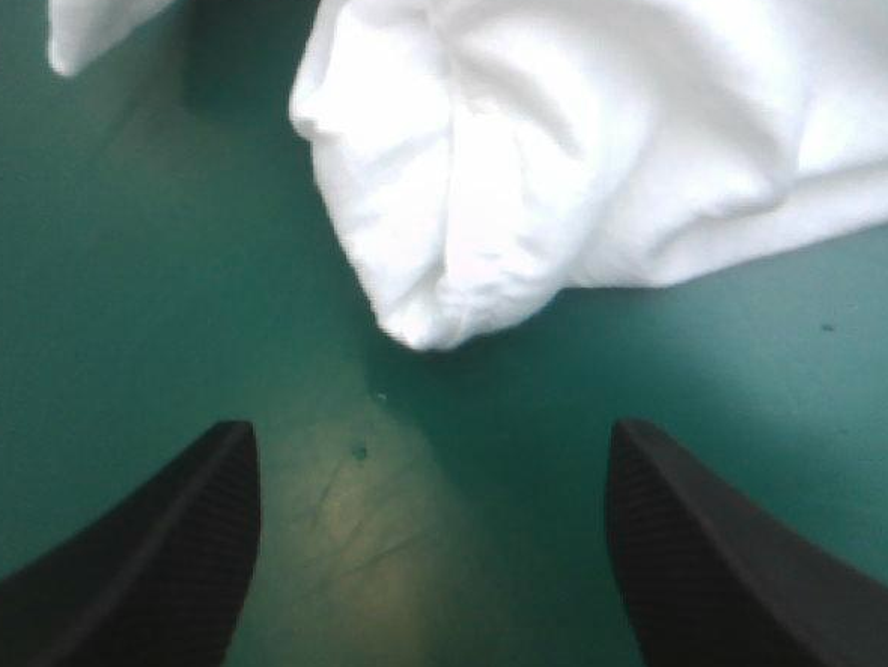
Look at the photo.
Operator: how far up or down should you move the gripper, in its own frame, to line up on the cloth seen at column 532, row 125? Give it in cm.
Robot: 5.0 up
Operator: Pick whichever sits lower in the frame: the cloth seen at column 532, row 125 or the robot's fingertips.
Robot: the robot's fingertips
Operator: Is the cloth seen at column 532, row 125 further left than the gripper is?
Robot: nope
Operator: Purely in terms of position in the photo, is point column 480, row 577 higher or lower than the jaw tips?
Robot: lower
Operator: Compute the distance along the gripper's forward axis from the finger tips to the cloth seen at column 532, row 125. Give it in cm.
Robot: 3.5
